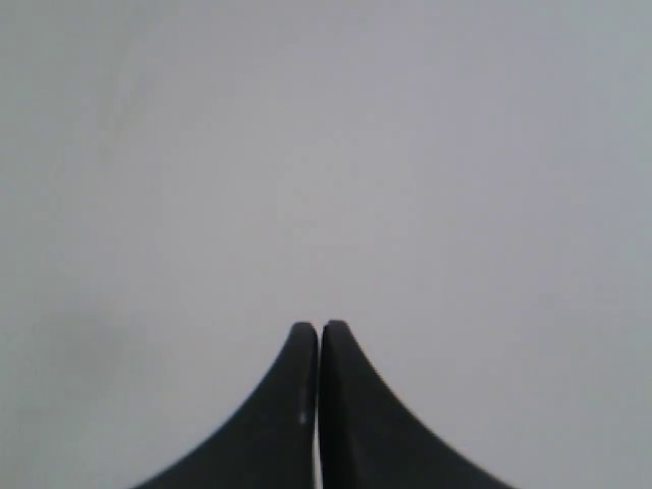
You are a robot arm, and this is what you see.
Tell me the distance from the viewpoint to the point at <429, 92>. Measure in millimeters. 398 millimeters
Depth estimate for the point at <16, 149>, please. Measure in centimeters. 39.3 centimeters
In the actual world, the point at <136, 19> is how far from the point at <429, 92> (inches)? 9.5 inches
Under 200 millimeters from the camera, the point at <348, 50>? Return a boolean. False
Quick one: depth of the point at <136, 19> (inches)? 16.0 inches
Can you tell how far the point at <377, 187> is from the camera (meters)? 0.387 meters
